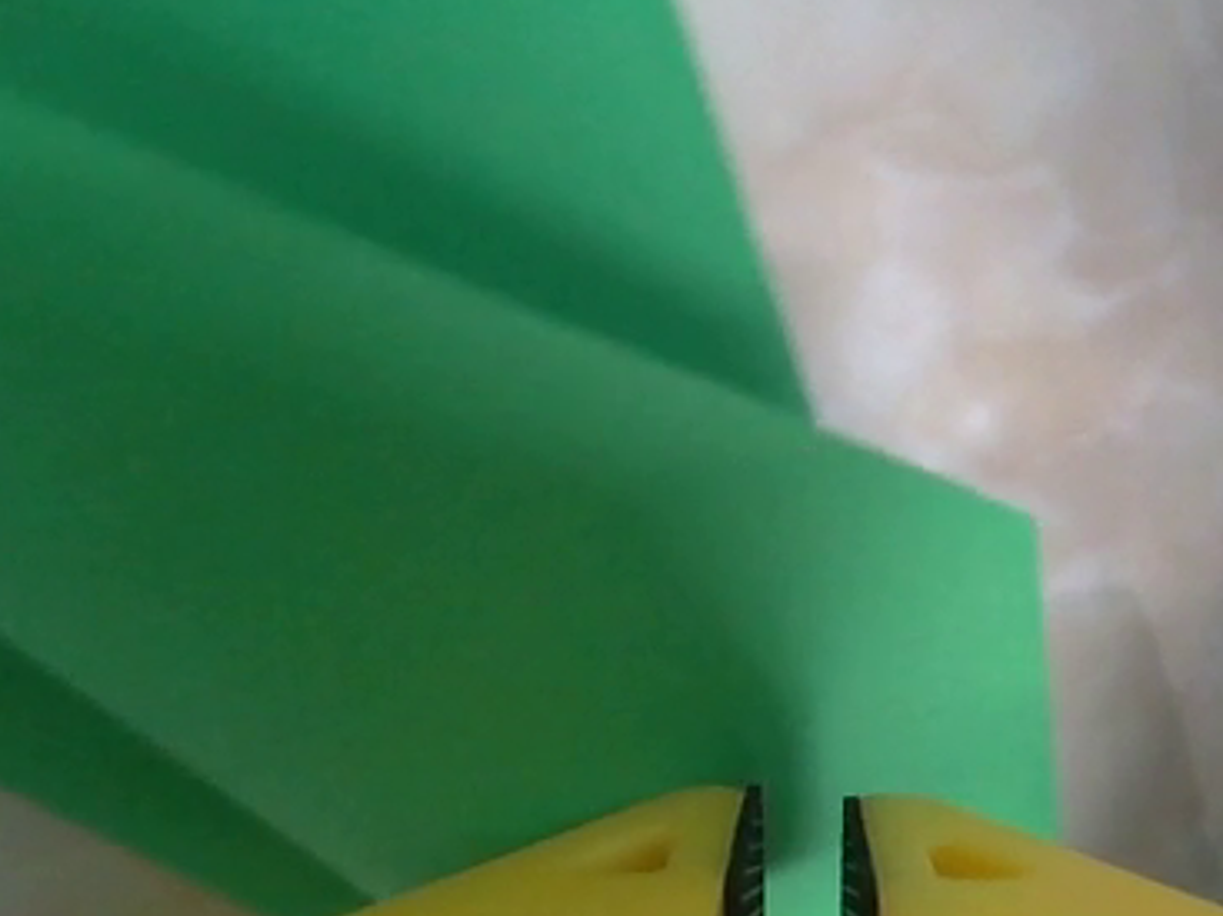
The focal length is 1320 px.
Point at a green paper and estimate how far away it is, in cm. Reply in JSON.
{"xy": [451, 574], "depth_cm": 8.9}
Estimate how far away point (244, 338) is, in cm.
8.0
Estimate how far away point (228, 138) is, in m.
0.081
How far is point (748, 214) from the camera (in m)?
0.110
